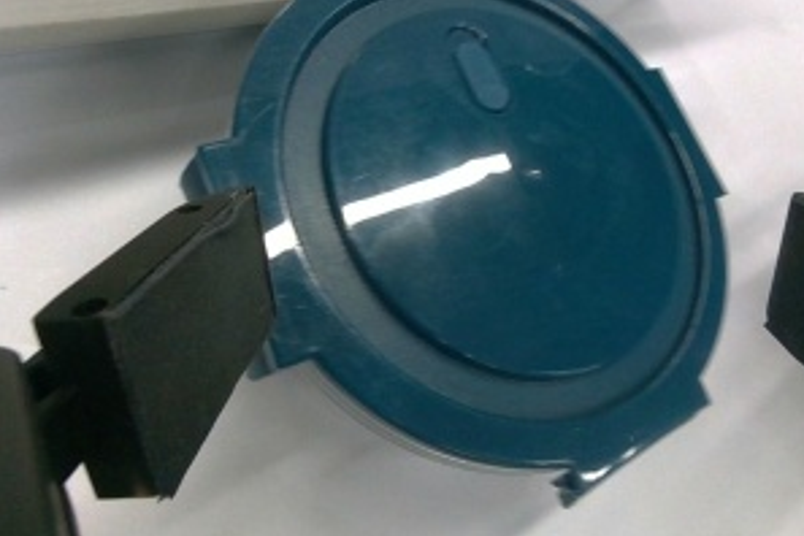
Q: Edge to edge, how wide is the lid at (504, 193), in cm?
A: about 14 cm
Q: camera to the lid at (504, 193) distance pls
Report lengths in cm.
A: about 15 cm
